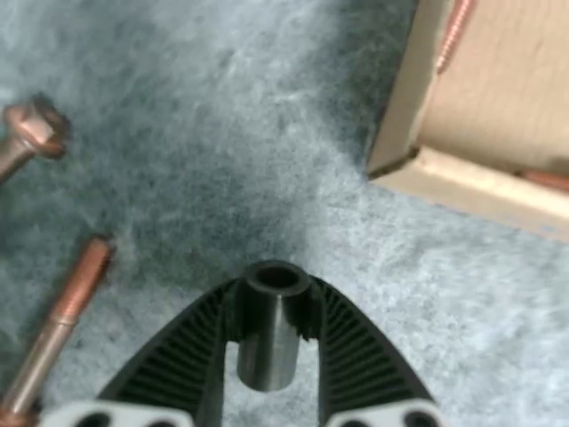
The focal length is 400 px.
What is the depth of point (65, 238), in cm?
13.3
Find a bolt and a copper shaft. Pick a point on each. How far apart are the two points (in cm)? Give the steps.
Bolt: at (36, 128), depth: about 12.0 cm
Copper shaft: at (22, 393), depth: about 12.7 cm
Difference across the image: about 8.3 cm
Depth difference = 12.7 - 12.0 = 0.7 cm
Total distance = sqrt(difference across the image^2 + depth difference^2) = sqrt(8.3^2 + 0.7^2) = 8.3 cm
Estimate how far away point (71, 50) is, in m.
0.131
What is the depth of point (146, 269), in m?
0.132
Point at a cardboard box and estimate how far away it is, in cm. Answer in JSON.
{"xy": [481, 122], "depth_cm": 12.7}
